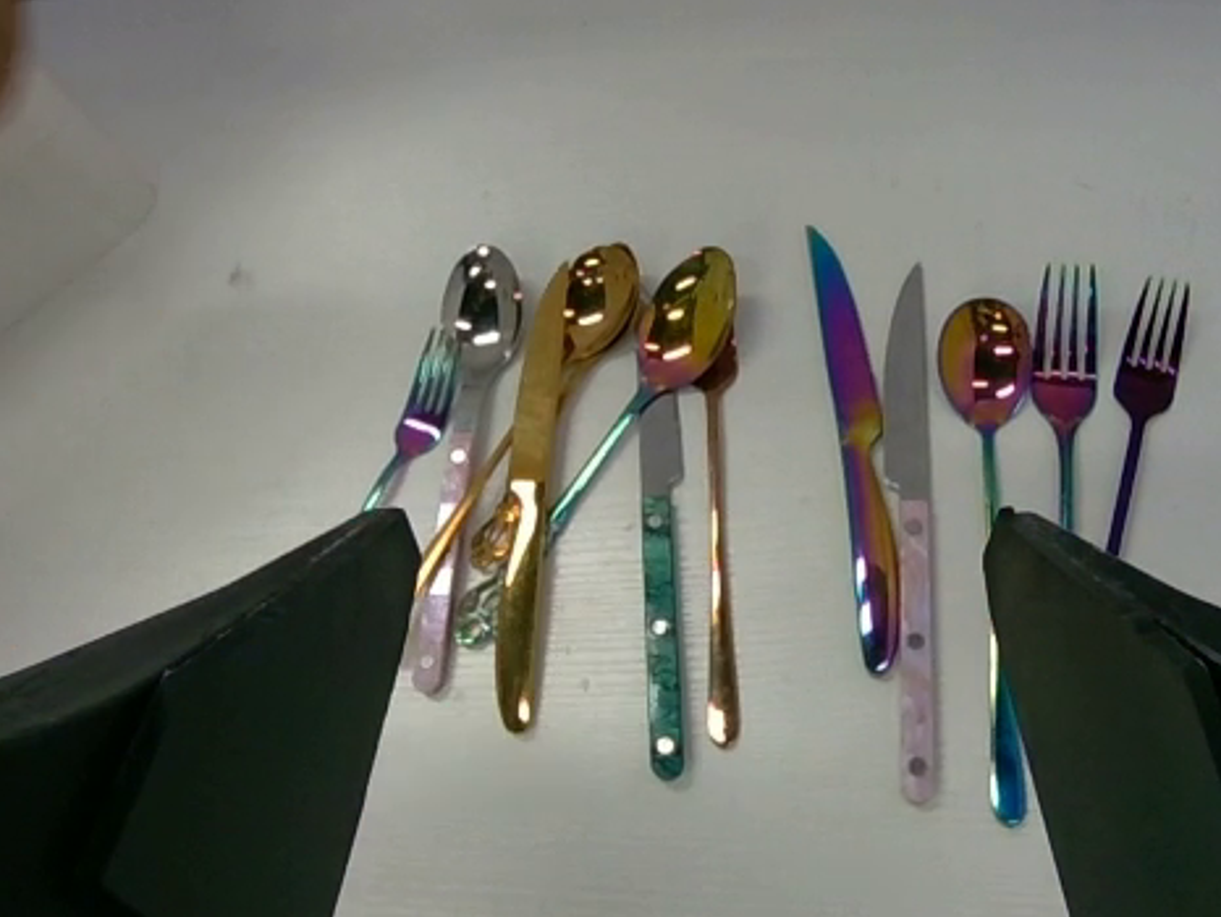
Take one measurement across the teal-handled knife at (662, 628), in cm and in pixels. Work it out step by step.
Actual size ≈ 16.2 cm
Endpoints: (661, 399), (664, 779)
Size in pixels = sqrt((664 - 661)^2 + (779 - 399)^2) = 380 px
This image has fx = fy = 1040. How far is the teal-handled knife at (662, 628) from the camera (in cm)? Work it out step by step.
Depth = focal length * actual size / size in pixels = 1040 * 16.2 / 380 = 44.3 cm
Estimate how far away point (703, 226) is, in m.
0.511
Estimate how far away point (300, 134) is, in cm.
59.8
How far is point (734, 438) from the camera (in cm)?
45.1
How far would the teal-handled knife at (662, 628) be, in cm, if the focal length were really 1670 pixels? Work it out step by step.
Depth = focal length * actual size / size in pixels = 1670 * 16.2 / 380 = 71.2 cm
